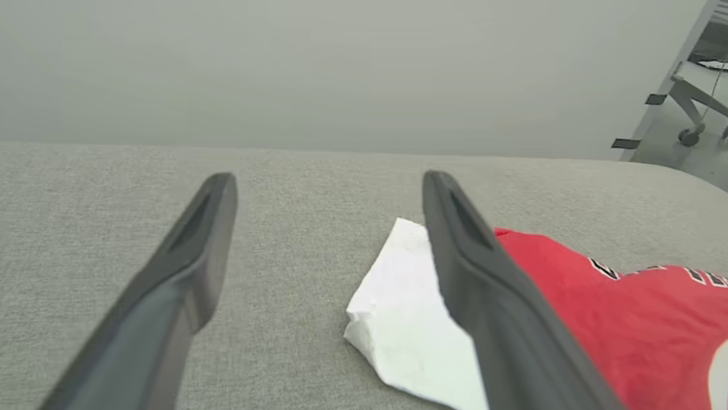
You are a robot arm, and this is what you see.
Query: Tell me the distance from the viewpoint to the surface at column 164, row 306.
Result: About 7.0 centimetres.
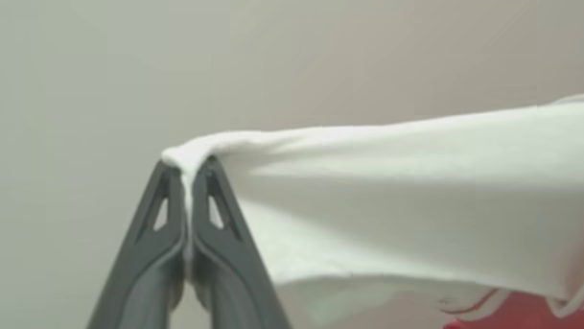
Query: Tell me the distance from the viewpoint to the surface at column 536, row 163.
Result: About 12.5 centimetres.
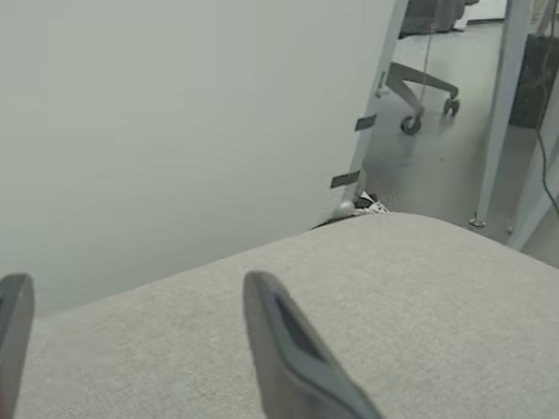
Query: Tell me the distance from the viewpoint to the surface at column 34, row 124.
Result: About 50.7 centimetres.
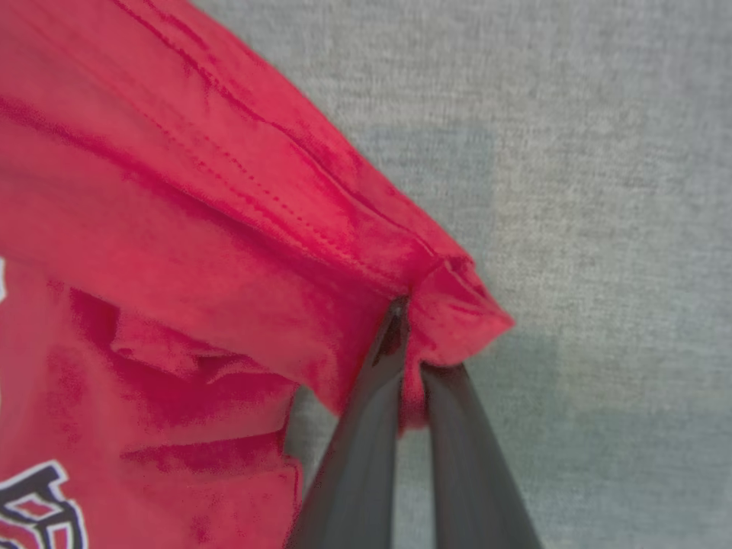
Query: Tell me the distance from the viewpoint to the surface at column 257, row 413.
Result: About 10.9 centimetres.
